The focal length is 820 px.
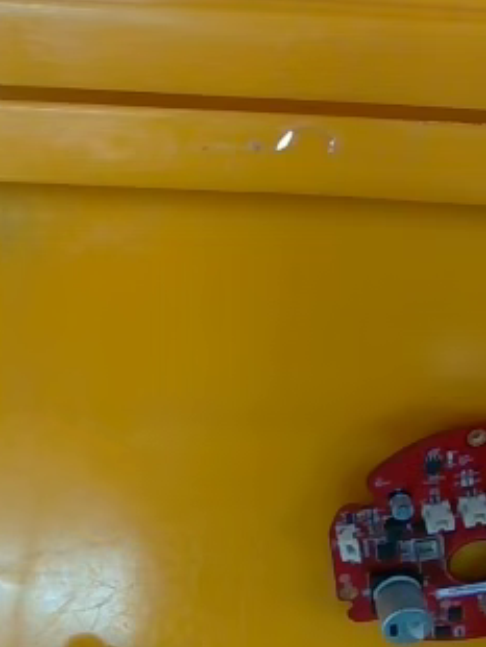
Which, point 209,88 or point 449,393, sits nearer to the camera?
point 209,88

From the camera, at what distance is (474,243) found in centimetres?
23.3

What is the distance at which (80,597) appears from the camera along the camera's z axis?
267 mm

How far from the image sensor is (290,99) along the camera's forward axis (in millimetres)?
156

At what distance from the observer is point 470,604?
269mm

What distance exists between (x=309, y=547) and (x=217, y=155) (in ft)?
0.49

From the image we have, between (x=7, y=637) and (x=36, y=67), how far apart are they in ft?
0.66

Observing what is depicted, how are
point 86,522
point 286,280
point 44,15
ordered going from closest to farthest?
point 44,15, point 286,280, point 86,522

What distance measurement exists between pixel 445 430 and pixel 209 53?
0.13 metres

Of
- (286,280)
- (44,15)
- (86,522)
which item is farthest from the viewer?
(86,522)

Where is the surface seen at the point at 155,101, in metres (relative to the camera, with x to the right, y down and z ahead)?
(-0.016, -0.041, 0.155)

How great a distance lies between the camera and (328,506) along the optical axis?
0.850 ft

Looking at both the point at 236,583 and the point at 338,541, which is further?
the point at 236,583

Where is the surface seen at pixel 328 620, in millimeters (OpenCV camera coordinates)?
(29, 101, 274)

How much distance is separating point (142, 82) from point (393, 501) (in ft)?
0.48

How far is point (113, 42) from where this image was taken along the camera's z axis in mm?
151

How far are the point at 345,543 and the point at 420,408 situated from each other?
0.05 meters

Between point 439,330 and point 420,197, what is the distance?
0.277ft

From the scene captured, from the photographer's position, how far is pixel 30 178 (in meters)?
0.16

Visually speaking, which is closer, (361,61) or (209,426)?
(361,61)

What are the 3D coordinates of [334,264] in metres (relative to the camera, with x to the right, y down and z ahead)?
(0.026, -0.016, 0.233)

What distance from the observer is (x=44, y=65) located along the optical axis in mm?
152

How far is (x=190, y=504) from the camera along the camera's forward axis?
0.26 m
